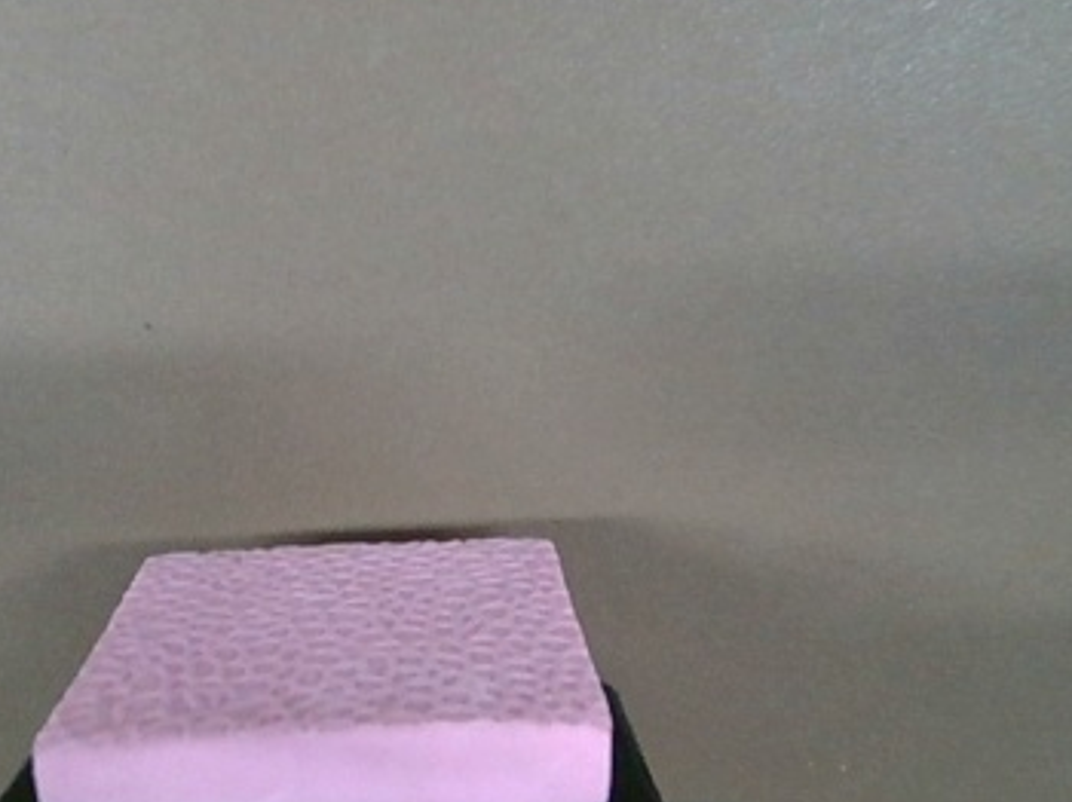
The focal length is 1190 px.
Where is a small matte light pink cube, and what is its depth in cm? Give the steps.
Position in the image: (326, 763)
Opposite edges: (38, 785), (607, 785)
Size in pixels = 607 - 38 = 569 px
True size ~ 5.9 cm
Depth = focal length * true size / size in pixels = 1190 * 5.9 / 569 = 12.3 cm
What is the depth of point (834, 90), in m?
0.19
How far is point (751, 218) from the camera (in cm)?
19.6
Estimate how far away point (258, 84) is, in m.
0.20
